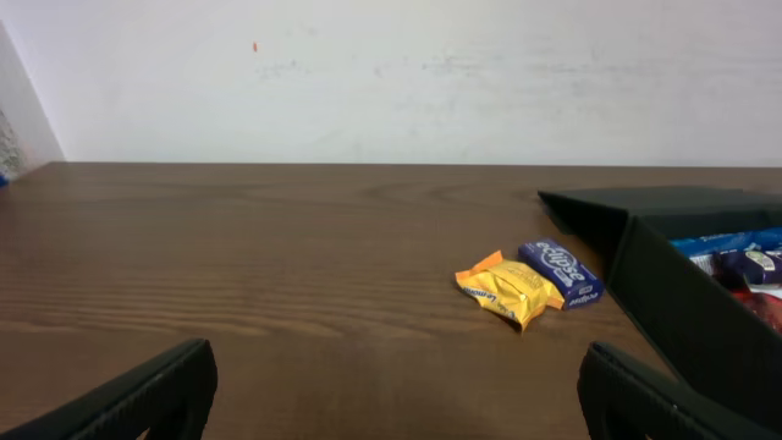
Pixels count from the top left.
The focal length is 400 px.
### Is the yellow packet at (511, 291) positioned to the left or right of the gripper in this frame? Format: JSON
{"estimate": "right"}

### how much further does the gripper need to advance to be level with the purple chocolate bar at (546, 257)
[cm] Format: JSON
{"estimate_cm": 24.6}

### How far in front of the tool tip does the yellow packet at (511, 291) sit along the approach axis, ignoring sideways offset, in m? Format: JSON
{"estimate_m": 0.198}

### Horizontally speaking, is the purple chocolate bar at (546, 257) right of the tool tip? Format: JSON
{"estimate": true}

